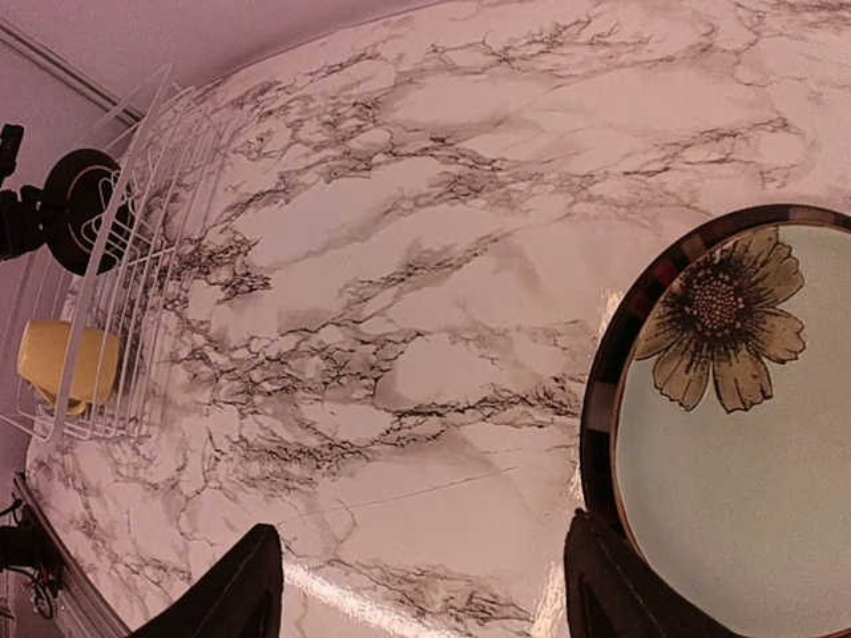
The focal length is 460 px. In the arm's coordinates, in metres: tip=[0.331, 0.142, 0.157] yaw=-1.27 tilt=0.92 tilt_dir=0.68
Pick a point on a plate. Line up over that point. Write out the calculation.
Plate: pixel (716, 412)
Where the gripper would land: (545, 508)
Gap right in the image ≈ 0.092 m
Gap up in the image ≈ 0.036 m
Image right, in the arm's axes = (cos(yaw), sin(yaw)) = (cos(-1.27), sin(-1.27)) = (0.296, -0.955)
Image up, in the arm's axes = (-sin(yaw), cos(yaw)) = (0.955, 0.296)
Move = gap right × image right + gap up × image up = 0.092 × (0.296, -0.955) + 0.036 × (0.955, 0.296) = (0.062, -0.077) m
New position = tip + move = (0.331, 0.142) + (0.062, -0.077) = (0.393, 0.065) m
Length of the move = √(0.062² + (-0.077)²) = 0.099 m
Lined up before the move (within 0.02 m)? 0.099 ≥ 0.02, so no
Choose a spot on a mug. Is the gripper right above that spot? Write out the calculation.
Mug: pixel (40, 358)
Where the gripper would land: (545, 508)
Gap right in the image ≈ -0.421 m
Gap up in the image ≈ 0.107 m
Image right, in the arm's axes = (cos(yaw), sin(yaw)) = (cos(-1.27), sin(-1.27)) = (0.296, -0.955)
Image up, in the arm's axes = (-sin(yaw), cos(yaw)) = (0.955, 0.296)
Move = gap right × image right + gap up × image up = -0.421 × (0.296, -0.955) + 0.107 × (0.955, 0.296) = (-0.022, 0.434) m
New position = tip + move = (0.331, 0.142) + (-0.022, 0.434) = (0.309, 0.576) m
Length of the move = √((-0.022)² + 0.434²) = 0.435 m
Lined up (within 0.02 m)? 0.435 ≥ 0.02, so no
